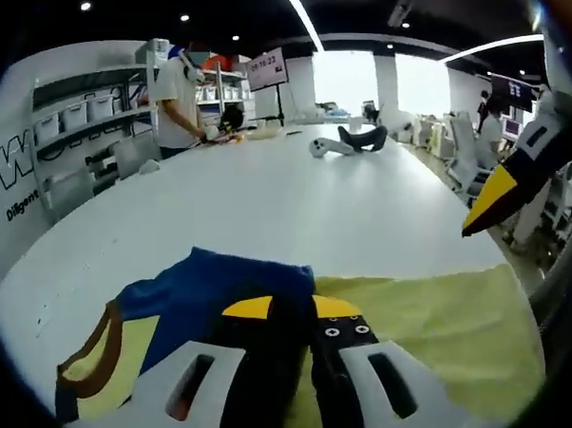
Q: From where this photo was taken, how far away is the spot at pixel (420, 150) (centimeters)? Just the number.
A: 377.3
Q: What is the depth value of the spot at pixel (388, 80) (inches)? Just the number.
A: 158.4
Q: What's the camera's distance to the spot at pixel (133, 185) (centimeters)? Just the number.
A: 57.3
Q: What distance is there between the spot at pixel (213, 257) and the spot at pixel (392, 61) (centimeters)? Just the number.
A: 620.5
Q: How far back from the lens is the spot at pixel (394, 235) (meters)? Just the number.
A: 0.216
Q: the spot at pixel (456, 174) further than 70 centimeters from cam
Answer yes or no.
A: yes
